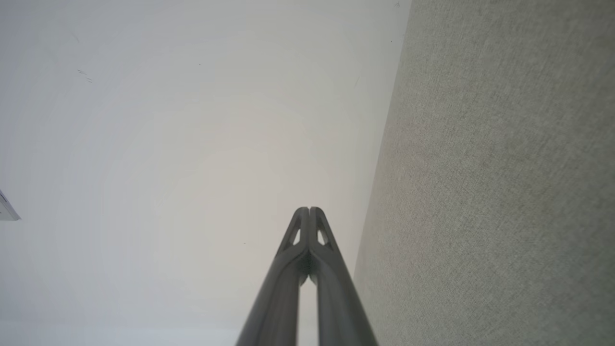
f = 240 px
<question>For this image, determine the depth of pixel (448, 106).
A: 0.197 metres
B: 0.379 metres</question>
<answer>A</answer>
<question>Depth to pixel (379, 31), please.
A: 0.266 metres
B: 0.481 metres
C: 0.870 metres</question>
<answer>B</answer>
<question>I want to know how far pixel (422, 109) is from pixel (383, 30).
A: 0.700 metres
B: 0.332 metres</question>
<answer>B</answer>
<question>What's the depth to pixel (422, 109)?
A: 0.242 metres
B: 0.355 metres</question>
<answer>A</answer>
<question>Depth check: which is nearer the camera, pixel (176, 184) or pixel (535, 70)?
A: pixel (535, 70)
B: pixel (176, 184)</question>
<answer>A</answer>
